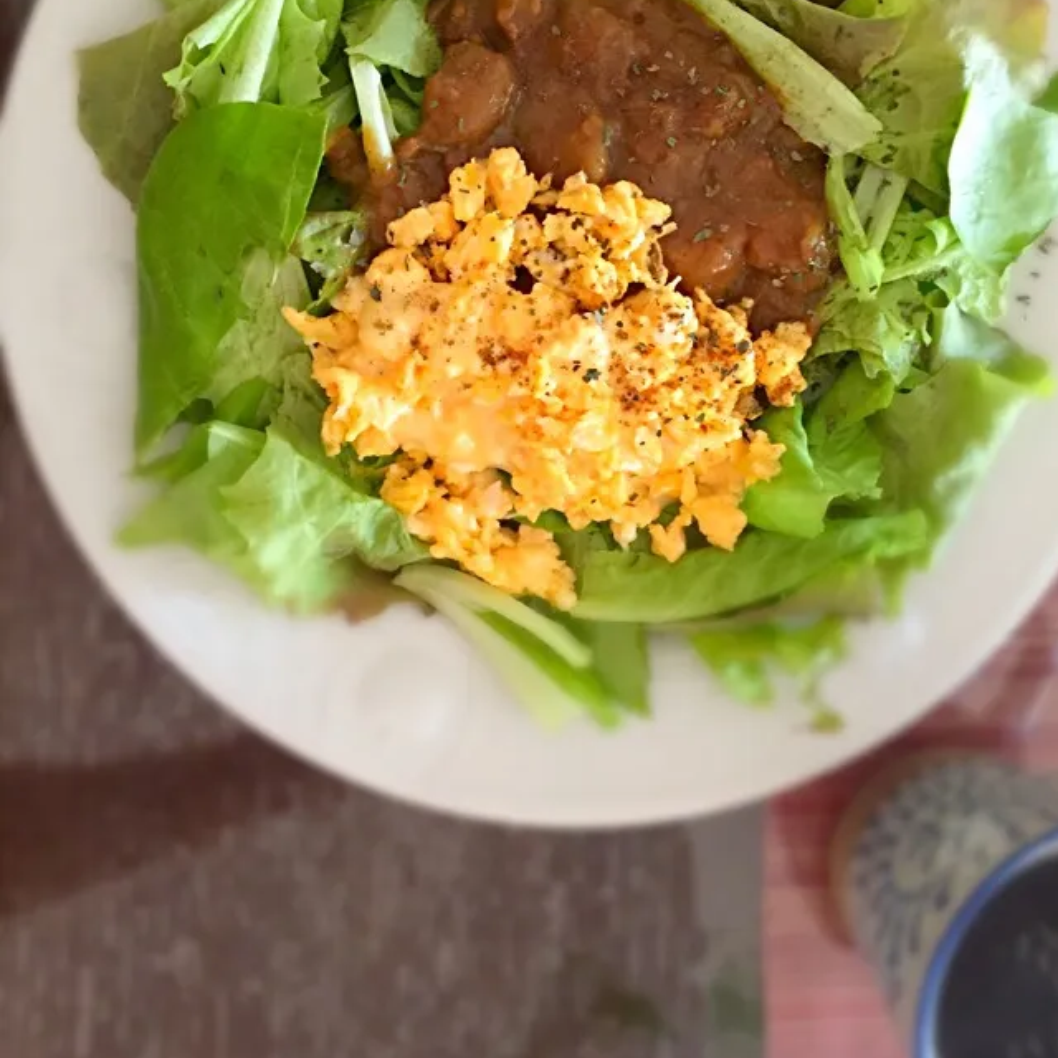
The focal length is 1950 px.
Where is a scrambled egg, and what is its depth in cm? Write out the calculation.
Pixel: (546, 377)
Endpoints: (293, 313), (779, 457)
Apparent span = sqrt((779 - 293)**2 + (457 - 313)**2) = 507 px
True span ~ 11.3 cm
Distance from the camera = focal length * true span / apparent span = 1950 * 11.3 / 507 = 43.5 cm
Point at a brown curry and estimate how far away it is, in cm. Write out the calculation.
Pixel: (624, 128)
Endpoints: (430, 19), (827, 222)
Apparent span = sqrt((827 - 430)**2 + (222 - 19)**2) = 446 px
True span ~ 10.1 cm
Distance from the camera = focal length * true span / apparent span = 1950 * 10.1 / 446 = 44.2 cm
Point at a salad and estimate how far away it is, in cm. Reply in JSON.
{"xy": [584, 242], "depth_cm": 42.5}
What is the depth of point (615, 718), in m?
0.458
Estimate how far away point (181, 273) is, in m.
0.429
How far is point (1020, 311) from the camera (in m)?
0.463
